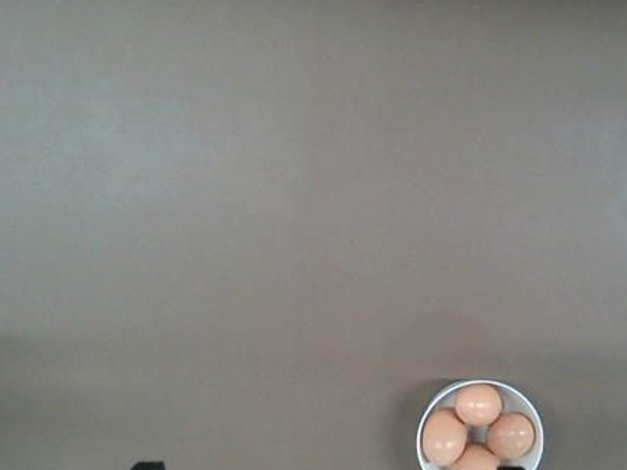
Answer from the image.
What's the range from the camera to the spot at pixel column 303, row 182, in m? 0.550 meters.
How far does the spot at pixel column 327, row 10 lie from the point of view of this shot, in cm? About 54.6 centimeters.
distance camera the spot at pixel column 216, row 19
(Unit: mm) 555 millimeters.
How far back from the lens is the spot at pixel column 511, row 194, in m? It's 0.534 meters away.
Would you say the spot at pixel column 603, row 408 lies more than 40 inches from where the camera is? no
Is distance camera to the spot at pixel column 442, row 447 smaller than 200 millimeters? no
